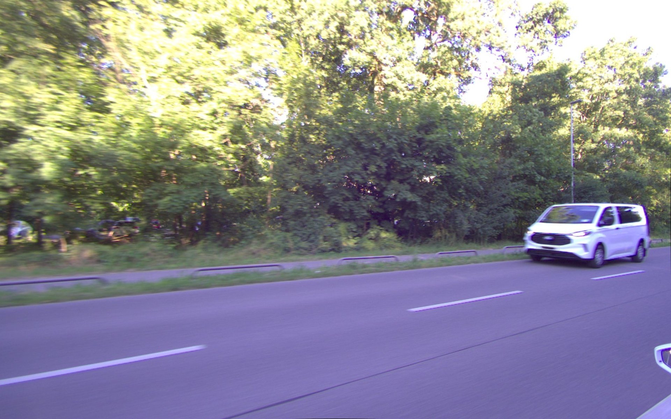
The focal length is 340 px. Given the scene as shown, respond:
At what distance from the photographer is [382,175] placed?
16.1 metres

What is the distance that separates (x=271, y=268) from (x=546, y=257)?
9.42 metres

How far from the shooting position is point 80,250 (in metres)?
10.0

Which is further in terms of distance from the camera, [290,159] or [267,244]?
[290,159]

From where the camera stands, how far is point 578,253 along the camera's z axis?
10804mm

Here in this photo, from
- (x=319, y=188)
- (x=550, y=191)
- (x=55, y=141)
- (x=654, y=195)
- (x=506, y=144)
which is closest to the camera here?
(x=55, y=141)

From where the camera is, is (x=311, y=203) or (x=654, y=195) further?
(x=654, y=195)

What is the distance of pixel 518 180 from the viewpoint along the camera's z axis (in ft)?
67.2

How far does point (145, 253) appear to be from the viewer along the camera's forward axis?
10908 millimetres

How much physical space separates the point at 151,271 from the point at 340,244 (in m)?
7.26

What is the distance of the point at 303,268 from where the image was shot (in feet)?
27.3

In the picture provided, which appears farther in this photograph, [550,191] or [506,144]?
[550,191]

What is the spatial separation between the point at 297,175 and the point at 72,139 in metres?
8.08

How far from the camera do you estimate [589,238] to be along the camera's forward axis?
10532 millimetres

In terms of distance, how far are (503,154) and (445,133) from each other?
862 centimetres

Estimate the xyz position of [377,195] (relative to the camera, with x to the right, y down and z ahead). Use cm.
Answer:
(193, -81, 1692)

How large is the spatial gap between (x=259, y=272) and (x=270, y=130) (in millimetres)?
5365

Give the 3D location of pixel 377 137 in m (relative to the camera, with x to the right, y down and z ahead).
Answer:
(1.67, -3.03, 14.46)

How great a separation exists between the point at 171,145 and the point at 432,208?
10.9m

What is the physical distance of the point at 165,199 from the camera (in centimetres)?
1159

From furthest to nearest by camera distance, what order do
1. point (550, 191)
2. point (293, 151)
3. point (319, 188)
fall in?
1. point (550, 191)
2. point (319, 188)
3. point (293, 151)

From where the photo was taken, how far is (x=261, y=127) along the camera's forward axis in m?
11.6

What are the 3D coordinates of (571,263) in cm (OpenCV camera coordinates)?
(699, 148, 1032)
